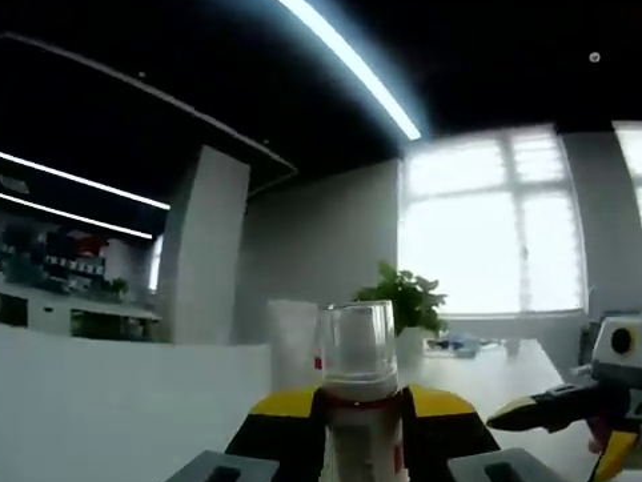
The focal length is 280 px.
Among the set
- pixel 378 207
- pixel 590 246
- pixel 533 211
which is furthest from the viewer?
pixel 378 207

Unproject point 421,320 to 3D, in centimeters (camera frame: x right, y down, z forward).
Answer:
(34.7, 27.5, 91.3)

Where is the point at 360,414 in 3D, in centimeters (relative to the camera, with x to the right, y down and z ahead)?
(1.3, 6.3, 8.8)

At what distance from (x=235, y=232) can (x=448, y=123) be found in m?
2.575

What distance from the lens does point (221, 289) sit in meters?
2.754

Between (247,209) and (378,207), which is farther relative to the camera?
(247,209)

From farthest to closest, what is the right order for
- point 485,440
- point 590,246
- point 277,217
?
point 277,217 → point 590,246 → point 485,440

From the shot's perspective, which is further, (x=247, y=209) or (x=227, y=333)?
(x=247, y=209)

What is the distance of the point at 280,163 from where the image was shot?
3253 mm

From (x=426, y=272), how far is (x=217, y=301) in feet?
6.743

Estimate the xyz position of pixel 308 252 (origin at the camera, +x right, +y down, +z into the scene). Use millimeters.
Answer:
(-142, 126, 3171)

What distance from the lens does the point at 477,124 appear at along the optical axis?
2.434 m

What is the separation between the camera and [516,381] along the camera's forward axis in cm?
51.7

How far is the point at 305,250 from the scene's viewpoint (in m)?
3.197

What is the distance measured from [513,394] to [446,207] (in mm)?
2276

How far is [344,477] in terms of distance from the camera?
3.34 inches

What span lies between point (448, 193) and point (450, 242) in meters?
0.494

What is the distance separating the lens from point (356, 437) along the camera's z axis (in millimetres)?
87

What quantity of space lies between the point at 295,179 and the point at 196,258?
1.681 m

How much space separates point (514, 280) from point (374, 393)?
2.431m

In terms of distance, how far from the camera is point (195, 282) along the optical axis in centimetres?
253.5

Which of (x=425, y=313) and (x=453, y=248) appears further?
(x=453, y=248)

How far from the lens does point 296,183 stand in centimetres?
360.9
